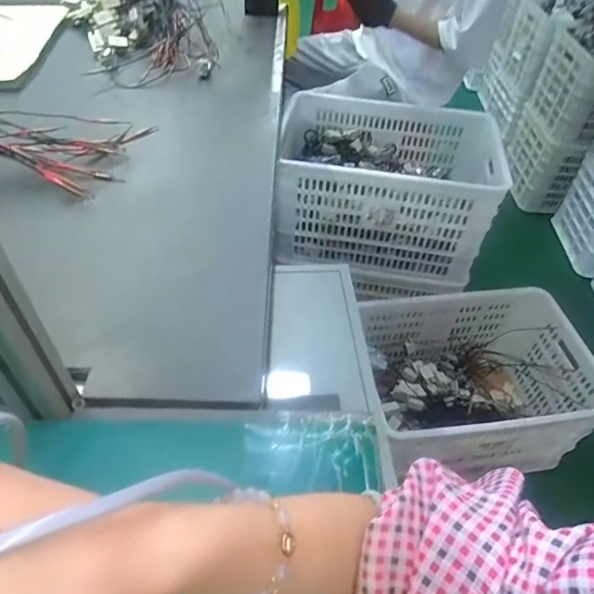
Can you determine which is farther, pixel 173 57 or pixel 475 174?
pixel 475 174

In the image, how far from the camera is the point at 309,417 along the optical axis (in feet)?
1.510

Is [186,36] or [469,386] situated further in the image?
[469,386]

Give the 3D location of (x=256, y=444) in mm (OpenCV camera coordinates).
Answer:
(-37, 135, 436)

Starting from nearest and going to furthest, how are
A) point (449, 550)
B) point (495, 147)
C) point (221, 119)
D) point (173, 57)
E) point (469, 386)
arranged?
point (449, 550), point (221, 119), point (173, 57), point (495, 147), point (469, 386)

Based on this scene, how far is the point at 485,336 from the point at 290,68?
1.023 meters

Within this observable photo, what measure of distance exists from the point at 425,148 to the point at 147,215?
88.3cm

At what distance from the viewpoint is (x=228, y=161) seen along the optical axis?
0.730 metres

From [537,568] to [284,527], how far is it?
0.400 ft

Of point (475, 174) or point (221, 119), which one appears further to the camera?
point (475, 174)

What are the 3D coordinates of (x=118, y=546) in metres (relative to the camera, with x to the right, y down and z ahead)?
(-0.063, 0.088, 0.167)

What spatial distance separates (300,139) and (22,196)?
2.627ft

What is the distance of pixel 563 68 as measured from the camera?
1.652 m

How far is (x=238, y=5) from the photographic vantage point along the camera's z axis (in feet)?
4.528

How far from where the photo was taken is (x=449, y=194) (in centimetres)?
101.8

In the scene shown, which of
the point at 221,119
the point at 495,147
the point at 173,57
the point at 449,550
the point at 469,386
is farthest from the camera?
the point at 469,386

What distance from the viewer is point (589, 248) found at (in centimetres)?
162.8

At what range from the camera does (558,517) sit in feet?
5.606

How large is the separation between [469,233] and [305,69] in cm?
79.3

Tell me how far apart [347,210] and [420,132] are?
1.203 ft

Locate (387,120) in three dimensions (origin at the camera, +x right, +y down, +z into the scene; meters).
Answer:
(0.249, -0.484, 1.305)

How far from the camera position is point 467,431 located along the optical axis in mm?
946

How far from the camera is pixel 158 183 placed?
0.702 meters
